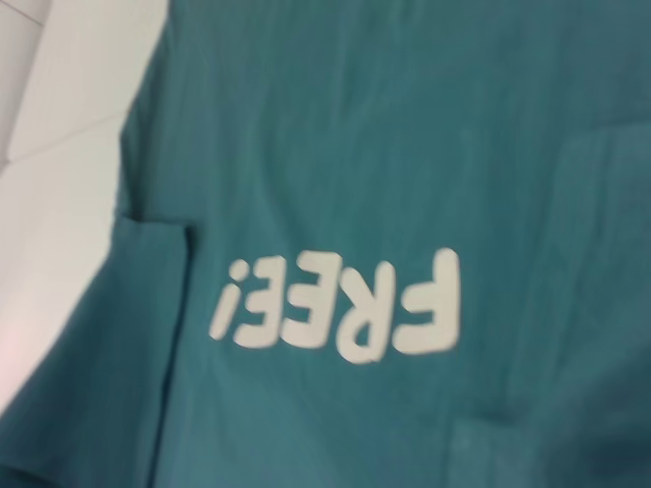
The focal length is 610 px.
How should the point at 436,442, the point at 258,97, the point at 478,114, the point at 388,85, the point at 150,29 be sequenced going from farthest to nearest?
the point at 150,29, the point at 258,97, the point at 388,85, the point at 478,114, the point at 436,442

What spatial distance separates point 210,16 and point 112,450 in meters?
0.350

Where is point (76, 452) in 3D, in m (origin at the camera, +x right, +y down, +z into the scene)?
(-0.171, 0.139, 0.418)

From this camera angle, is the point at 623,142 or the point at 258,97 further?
the point at 258,97

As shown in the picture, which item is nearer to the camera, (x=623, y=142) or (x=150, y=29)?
(x=623, y=142)

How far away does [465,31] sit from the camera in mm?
323

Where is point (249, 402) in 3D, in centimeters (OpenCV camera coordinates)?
(-4.6, 8.7, 34.5)

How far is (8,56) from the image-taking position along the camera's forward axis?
0.847 metres

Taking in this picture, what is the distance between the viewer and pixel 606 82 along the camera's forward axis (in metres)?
0.259

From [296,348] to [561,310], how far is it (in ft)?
0.480

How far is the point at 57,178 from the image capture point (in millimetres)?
664

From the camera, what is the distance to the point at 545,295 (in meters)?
0.248

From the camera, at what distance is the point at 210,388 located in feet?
1.225

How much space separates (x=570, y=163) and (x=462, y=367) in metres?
0.097

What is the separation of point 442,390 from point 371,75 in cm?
19.1

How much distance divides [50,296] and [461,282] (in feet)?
1.471

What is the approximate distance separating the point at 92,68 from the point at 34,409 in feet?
1.393

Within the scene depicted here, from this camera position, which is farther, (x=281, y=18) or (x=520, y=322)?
(x=281, y=18)

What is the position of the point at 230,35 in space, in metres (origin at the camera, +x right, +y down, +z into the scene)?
(-0.080, -0.168, 0.491)

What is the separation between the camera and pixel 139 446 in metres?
0.401

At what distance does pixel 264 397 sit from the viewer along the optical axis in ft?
1.110

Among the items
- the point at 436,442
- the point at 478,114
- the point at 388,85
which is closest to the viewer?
the point at 436,442

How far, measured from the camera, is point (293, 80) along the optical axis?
1.360ft
